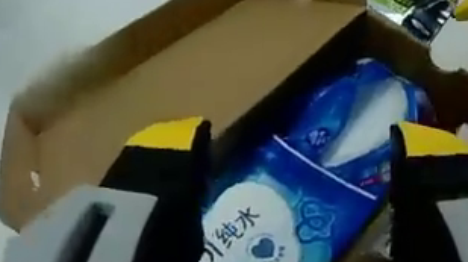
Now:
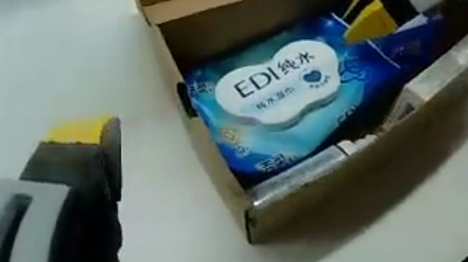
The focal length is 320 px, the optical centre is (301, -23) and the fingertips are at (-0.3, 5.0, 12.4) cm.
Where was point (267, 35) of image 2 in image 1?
[191, 190]
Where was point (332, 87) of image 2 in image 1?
[291, 261]
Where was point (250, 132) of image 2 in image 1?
out of view
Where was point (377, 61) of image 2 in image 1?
[343, 195]
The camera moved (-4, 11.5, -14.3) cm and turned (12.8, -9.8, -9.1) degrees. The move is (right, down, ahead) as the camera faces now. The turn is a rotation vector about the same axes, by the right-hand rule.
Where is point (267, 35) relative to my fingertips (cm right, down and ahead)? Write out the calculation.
Match in image 1: (191, 190)
Lens distortion: too large to triangulate
Depth: about 29.2 cm
Right of the camera = (x - centre x) * depth / focal length = (267 - 301) * 29.2 / 320 = -3.1 cm
Down from the camera = (y - centre y) * depth / focal length = (35 - (-23)) * 29.2 / 320 = 5.3 cm
Offset = (right, down, depth) - fingertips = (-3.1, 5.3, 29.2) - (-0.3, 5.0, 12.4) = (-2.8, 0.3, 16.8) cm
Between the fingers? no
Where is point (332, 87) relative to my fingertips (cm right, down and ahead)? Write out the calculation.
Match in image 1: (291, 261)
Lens distortion: too large to triangulate
Depth: about 24.2 cm
Right of the camera: about 2.4 cm
Down from the camera: about 8.7 cm
Offset = (right, down, depth) - fingertips = (2.4, 8.7, 24.2) - (-0.3, 5.0, 12.4) = (2.7, 3.7, 11.8) cm
Between the fingers? no
